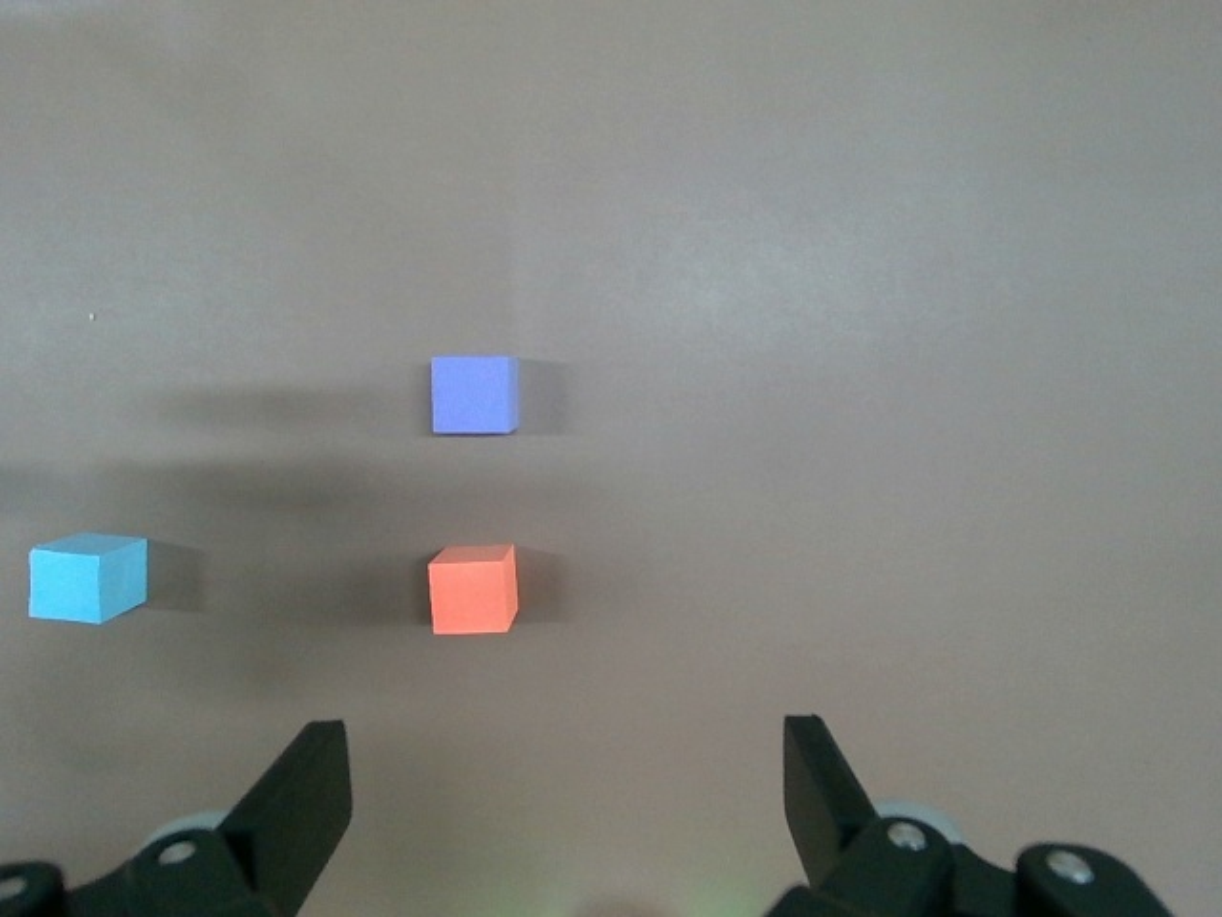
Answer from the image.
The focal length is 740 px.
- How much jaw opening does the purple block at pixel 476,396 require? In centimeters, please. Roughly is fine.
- About 7cm
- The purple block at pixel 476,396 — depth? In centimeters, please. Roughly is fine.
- About 58cm
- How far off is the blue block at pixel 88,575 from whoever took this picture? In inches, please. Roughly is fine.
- About 24in
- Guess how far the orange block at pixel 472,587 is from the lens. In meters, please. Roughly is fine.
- About 0.61m
